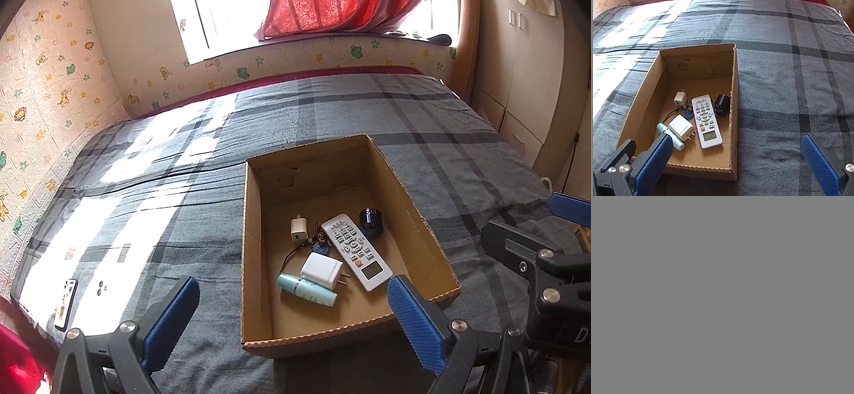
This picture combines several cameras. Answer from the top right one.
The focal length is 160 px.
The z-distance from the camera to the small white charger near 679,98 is 38 cm.
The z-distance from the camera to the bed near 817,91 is 41 cm.
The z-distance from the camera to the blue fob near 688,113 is 38 cm.
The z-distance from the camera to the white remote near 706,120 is 34 cm.
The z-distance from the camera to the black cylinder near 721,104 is 36 cm.
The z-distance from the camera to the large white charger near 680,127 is 33 cm.
